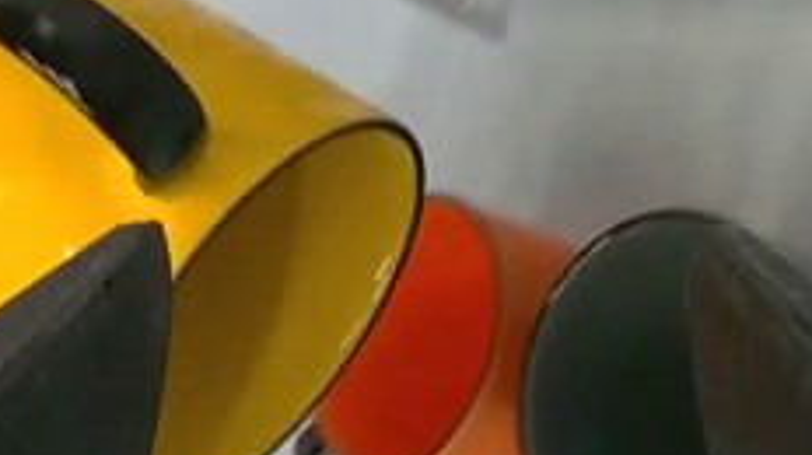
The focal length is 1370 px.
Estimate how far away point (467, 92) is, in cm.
56.4
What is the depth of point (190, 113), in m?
0.219
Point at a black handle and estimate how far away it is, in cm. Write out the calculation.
Position in the image: (99, 64)
Edge pixels: (56, 84), (111, 12)
Apparent size = sqrt((111 - 56)^2 + (84 - 12)^2) = 91 px
Physical size ≈ 1.5 cm
Depth = focal length * physical size / apparent size = 1370 * 1.5 / 91 = 22.6 cm
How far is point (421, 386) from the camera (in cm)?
40.0
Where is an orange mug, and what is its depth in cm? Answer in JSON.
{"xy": [418, 418], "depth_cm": 39.6}
